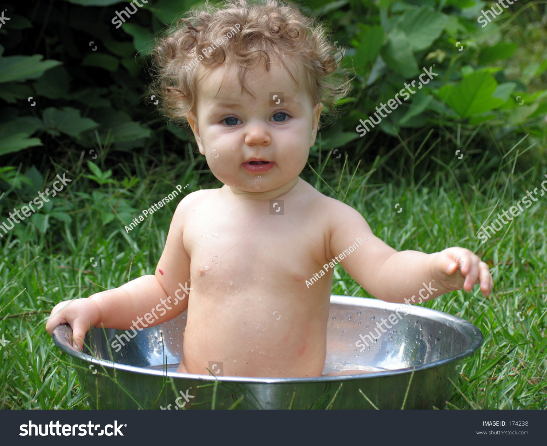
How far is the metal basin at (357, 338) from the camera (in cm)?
133.2
